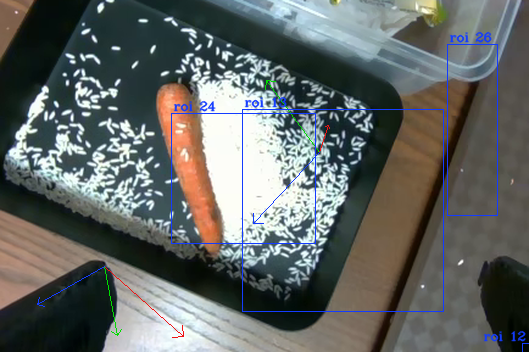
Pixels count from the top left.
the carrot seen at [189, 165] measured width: 0.023 metres
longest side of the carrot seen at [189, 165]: 0.131 metres
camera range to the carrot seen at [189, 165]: 0.284 metres
